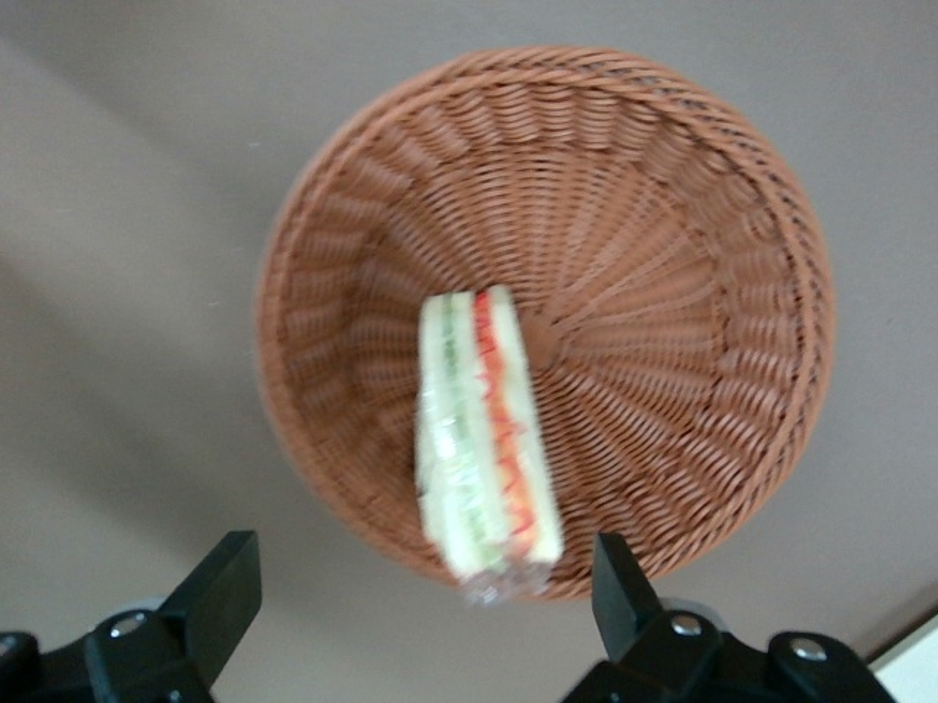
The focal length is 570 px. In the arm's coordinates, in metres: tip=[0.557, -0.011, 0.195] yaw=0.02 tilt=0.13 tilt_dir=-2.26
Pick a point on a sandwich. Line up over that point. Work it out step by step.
Sandwich: pixel (485, 431)
Where the gripper would land: (465, 407)
Error right in the image ≈ 0.010 m
Error up in the image ≈ -0.009 m
Image right, in the arm's axes = (cos(yaw), sin(yaw)) = (cos(0.02), sin(0.02)) = (1.000, 0.020)
Image up, in the arm's axes = (-sin(yaw), cos(yaw)) = (-0.020, 1.000)
Move = error right * image right + error up * image up = 0.010 * (1.000, 0.020) + (-0.009) * (-0.020, 1.000) = (0.010, -0.009) m
New position = tip + move = (0.557, -0.011) + (0.010, -0.009) = (0.567, -0.020) m
Distance to move = sqrt(0.010^2 + (-0.009)^2) = 0.013 m
Lined up to begin with (within 0.02 m)? 0.013 < 0.02, so yes
